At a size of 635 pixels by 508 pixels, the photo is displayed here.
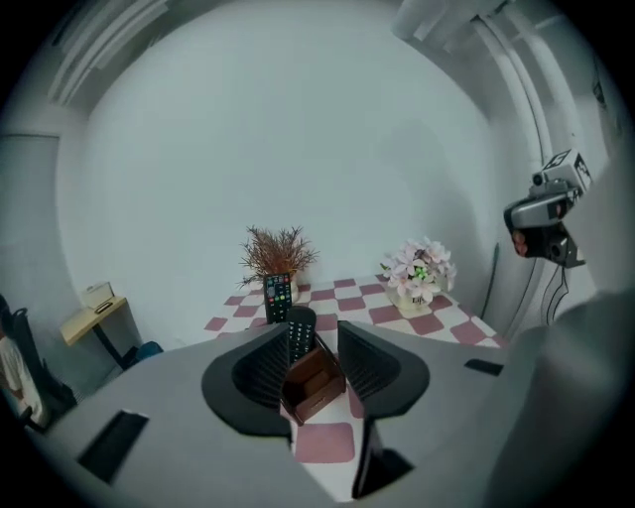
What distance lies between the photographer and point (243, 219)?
1.708 feet

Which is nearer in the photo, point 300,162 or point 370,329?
point 370,329

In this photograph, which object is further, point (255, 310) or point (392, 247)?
point (392, 247)

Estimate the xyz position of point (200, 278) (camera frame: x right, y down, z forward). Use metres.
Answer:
(-0.531, 0.121, 0.584)

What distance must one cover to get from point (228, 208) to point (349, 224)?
45.8 centimetres

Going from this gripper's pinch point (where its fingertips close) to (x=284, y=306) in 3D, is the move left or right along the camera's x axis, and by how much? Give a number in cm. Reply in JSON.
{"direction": "left", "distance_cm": 6.6}

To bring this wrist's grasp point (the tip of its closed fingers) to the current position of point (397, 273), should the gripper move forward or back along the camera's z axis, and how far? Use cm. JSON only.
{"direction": "forward", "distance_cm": 23.4}

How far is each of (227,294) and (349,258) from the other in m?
0.56

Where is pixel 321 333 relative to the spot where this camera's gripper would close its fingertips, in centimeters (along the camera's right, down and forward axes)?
(0.5, 15.6, 24.5)

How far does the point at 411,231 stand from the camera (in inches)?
21.78

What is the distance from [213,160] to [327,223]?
0.50 metres

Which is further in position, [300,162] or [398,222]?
[398,222]

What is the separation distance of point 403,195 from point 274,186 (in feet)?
1.58

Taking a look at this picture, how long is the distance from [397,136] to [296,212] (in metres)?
0.49

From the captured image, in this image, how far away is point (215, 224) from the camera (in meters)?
0.52

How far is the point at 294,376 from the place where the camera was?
19.6 cm

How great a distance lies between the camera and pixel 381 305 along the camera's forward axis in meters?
0.43

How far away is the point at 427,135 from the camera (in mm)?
439

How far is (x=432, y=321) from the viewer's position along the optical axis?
0.32 meters

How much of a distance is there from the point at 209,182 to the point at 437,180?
0.91m

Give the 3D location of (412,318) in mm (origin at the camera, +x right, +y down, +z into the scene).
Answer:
(257, 180, 344)

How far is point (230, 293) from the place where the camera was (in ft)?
2.00

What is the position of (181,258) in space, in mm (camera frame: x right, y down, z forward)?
(-627, 30, 554)

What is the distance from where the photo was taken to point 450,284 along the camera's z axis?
0.29m

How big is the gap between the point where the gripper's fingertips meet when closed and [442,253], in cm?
37.1
